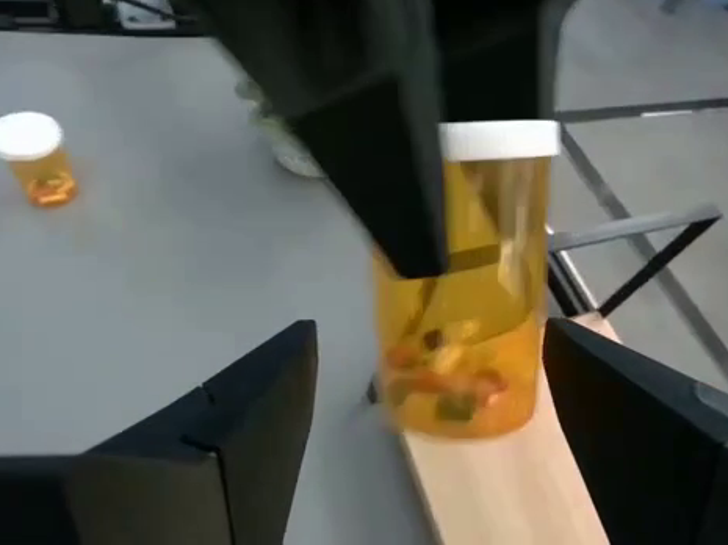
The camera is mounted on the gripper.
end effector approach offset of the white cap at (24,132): 0.291 m.
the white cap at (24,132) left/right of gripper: Left.
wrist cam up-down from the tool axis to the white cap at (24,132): Up: 0.012 m.
